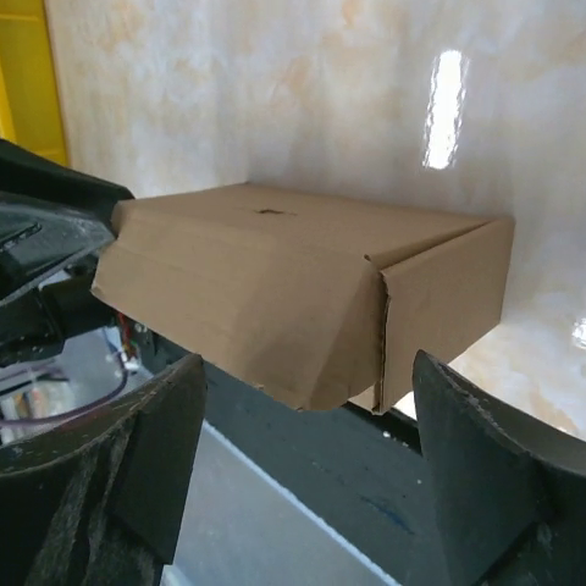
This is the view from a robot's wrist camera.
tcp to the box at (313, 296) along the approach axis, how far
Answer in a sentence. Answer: To be level with the box at (313, 296), the gripper must still advance 1.4 cm.
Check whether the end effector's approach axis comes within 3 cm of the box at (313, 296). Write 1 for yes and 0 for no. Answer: 1
